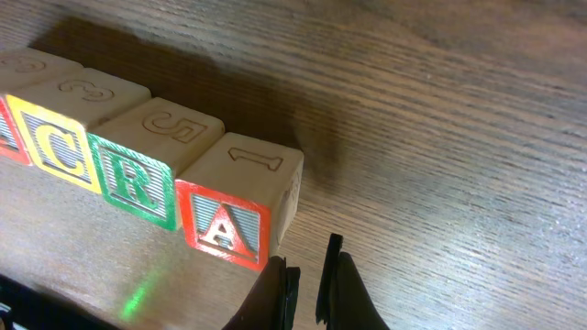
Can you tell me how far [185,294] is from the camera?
0.193 m

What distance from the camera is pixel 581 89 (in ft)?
0.221

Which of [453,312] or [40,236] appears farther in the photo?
[40,236]

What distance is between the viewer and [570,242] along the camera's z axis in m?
0.088

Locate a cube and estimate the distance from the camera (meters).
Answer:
(223, 227), 0.090 meters

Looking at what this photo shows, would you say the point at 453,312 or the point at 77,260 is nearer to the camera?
the point at 453,312

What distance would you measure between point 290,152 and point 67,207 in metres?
0.163

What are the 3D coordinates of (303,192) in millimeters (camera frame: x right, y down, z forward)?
(5, 10, 112)

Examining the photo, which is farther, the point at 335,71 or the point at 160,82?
the point at 160,82

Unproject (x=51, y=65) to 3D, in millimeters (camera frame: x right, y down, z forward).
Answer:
(-88, -36, 108)

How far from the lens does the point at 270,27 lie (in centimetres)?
8.3

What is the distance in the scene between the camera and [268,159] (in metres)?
0.096

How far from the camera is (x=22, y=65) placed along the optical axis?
4.12 inches

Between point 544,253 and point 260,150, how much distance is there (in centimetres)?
9.5

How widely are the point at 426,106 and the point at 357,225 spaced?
0.051 meters

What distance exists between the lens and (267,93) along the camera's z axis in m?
0.094

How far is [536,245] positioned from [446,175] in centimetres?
3.7

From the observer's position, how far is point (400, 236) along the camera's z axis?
0.353ft
